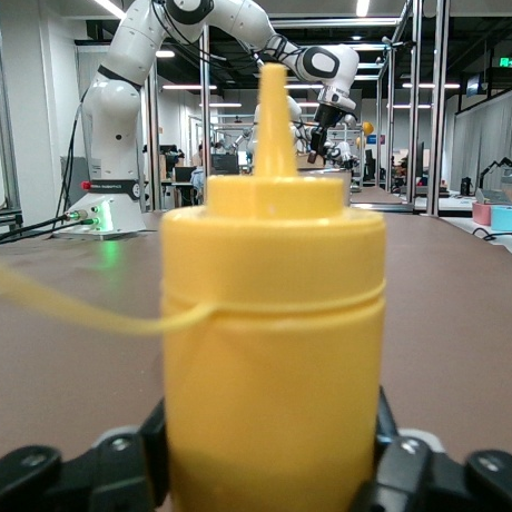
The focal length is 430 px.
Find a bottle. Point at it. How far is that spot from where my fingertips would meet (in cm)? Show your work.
Where the fingertips would meet: pixel (280, 403), depth ≈ 16.4 cm
Bottle: pixel (273, 381), depth ≈ 9.6 cm
Forward = object depth - fingertip depth = 9.6 - 16.4 = -6.8 cm
Right of the fingertips ≈ 0.3 cm
Down from the fingertips ≈ -3.0 cm
Total distance = sqrt(forward^2 + right^2 + down^2) = sqrt((-6.8)^2 + 0.3^2 + (-3.0)^2) = 7.4 cm
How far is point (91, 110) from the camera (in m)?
1.06
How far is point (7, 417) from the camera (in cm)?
30.1
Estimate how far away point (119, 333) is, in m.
0.46
